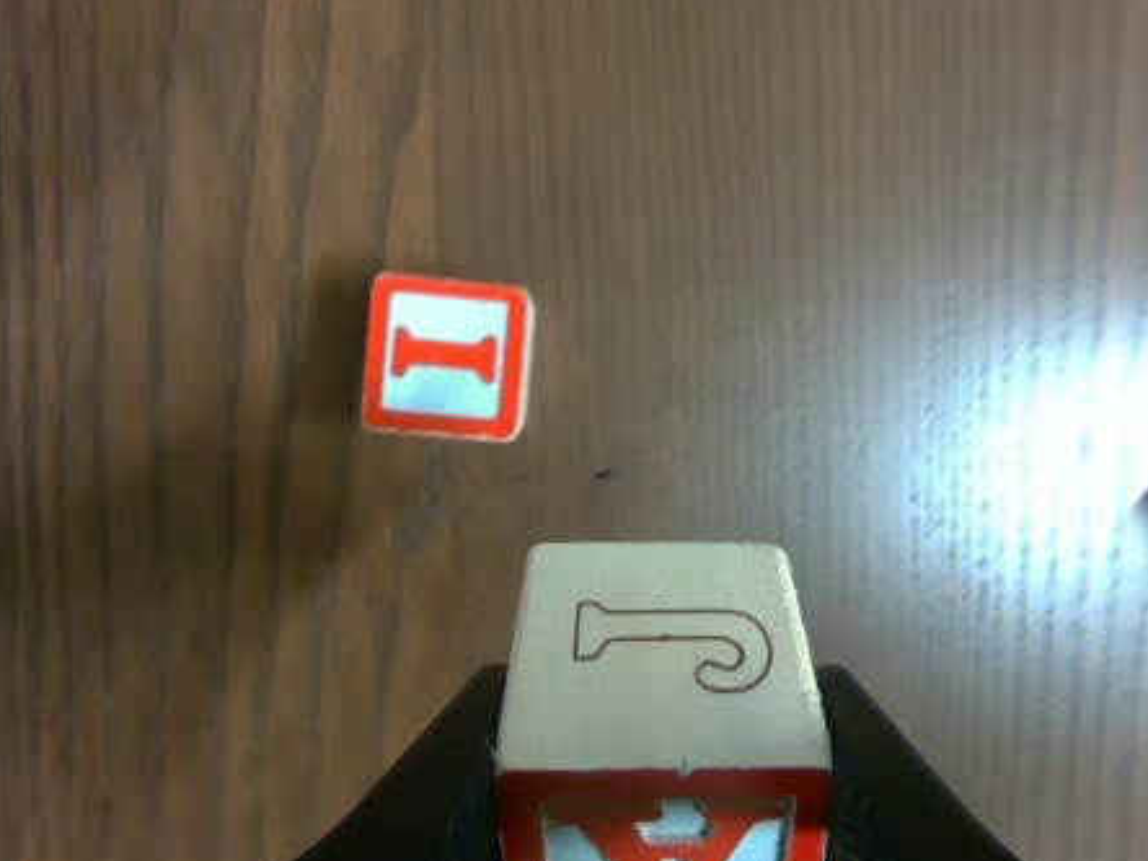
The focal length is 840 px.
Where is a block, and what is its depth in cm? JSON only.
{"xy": [665, 784], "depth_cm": 7.2}
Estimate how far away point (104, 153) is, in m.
0.18
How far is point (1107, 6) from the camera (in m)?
0.20
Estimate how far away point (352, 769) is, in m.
0.19
